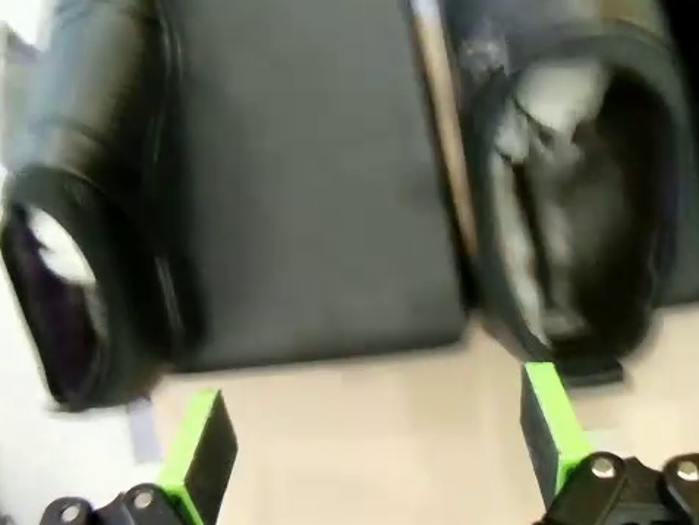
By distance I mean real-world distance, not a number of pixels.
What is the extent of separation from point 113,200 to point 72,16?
0.10 metres

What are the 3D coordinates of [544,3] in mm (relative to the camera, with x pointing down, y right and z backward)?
(-78, 58, -140)

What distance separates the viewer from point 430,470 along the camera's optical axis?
32.6 cm

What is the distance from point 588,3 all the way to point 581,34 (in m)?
0.01

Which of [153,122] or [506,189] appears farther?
[153,122]

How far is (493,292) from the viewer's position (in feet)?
0.57

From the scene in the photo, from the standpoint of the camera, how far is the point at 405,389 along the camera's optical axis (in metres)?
0.33

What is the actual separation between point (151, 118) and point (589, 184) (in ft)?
0.67

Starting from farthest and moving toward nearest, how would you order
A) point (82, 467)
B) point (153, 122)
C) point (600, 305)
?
point (82, 467), point (153, 122), point (600, 305)

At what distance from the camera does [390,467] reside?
334mm

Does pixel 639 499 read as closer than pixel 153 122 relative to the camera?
Yes

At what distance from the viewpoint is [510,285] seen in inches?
6.63

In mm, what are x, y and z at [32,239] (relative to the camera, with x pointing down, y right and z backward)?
(-10, -161, -238)

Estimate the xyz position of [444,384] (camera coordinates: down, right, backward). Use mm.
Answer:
(77, 59, -323)

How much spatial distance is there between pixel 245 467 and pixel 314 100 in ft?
0.86

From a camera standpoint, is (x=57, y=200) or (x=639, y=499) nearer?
(x=639, y=499)

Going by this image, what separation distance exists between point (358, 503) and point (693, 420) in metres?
0.23

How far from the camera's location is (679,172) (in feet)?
0.46

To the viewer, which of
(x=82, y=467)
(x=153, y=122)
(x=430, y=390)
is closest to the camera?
(x=153, y=122)

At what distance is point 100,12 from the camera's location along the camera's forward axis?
223mm

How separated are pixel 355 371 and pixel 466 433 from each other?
8.2 cm

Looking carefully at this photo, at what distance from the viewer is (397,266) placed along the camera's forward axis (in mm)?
260

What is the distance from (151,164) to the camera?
0.25 meters
